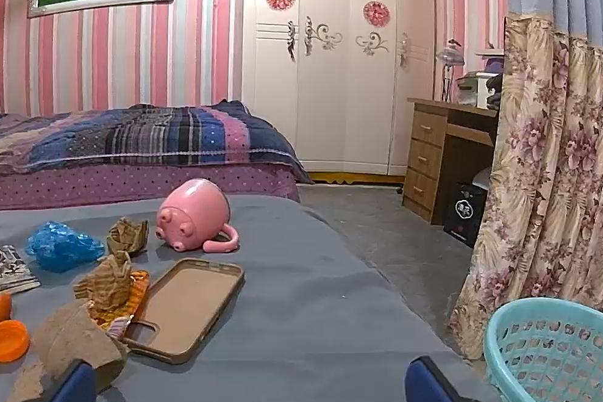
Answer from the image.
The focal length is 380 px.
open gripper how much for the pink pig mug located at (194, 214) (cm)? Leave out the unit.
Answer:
9.1
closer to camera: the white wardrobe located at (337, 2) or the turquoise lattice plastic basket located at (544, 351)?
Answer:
turquoise lattice plastic basket
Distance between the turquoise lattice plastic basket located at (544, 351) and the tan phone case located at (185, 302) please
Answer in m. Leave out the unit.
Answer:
0.424
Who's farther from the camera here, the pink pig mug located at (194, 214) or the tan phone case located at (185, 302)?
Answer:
pink pig mug
